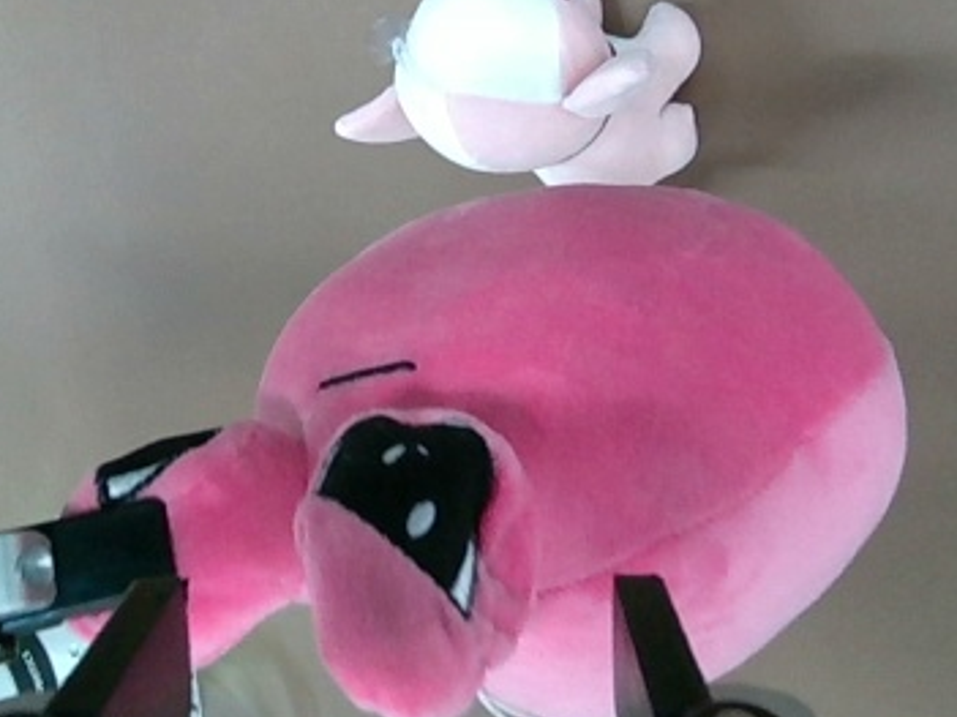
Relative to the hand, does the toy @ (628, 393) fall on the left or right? right
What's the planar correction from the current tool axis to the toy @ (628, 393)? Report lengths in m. right by 0.043 metres; up by 0.022 metres
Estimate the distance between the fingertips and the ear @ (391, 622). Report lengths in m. 0.023 metres
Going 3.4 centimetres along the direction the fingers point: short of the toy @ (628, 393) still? yes
